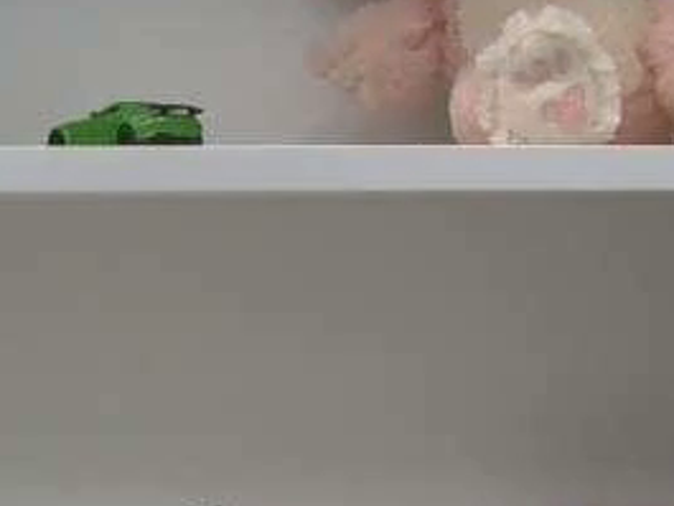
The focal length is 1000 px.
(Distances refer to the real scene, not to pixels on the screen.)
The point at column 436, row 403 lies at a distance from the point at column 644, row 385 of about 0.14 m.
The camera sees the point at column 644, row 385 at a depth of 0.64 m.
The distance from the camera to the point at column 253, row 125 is 0.63 m.
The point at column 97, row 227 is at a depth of 0.63 m.
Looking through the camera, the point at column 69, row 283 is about 0.64 m away.
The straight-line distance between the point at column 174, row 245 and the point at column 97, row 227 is 0.05 m.
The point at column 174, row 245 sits 0.64 m from the camera.
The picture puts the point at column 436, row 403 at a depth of 0.64 m.
